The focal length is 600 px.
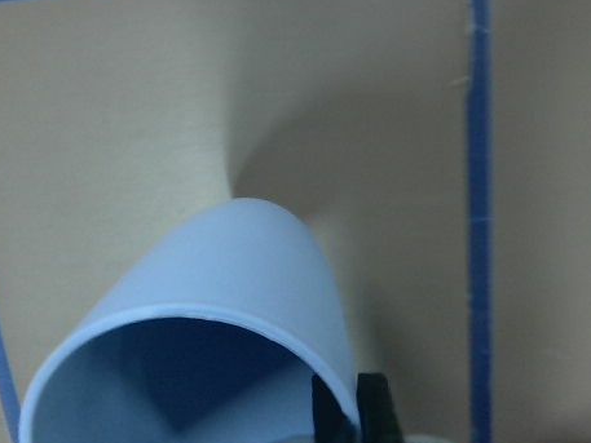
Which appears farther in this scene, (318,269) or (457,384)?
(457,384)

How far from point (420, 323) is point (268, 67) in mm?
135

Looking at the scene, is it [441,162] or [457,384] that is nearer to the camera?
[441,162]

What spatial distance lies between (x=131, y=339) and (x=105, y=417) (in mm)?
28

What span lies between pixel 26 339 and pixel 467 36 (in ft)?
0.836

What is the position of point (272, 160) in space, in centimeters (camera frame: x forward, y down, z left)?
(26.4, -2.7, 1.0)

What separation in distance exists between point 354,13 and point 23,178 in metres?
0.169

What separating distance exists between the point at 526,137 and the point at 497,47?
4.0cm

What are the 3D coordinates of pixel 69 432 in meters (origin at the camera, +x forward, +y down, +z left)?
(0.158, 0.054, 0.058)

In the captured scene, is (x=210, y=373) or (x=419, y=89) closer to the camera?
(x=210, y=373)

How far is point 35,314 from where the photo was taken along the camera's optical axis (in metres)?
0.303

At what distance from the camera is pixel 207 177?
0.884 feet

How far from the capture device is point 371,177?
0.260m

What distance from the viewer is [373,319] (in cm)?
28.1

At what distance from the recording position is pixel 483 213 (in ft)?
0.850

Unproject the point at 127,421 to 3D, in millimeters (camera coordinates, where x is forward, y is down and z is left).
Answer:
(178, 58, 49)

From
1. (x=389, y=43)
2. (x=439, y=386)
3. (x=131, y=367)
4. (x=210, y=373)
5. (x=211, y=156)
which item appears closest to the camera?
(x=131, y=367)

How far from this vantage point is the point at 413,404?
11.51 inches

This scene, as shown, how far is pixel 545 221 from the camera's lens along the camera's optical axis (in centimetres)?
25.7

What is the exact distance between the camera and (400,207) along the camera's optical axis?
26.3 centimetres

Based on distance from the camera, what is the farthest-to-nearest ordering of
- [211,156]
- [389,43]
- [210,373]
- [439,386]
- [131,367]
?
[439,386] → [211,156] → [389,43] → [210,373] → [131,367]

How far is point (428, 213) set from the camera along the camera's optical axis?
0.262 meters

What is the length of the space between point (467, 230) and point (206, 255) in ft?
0.465
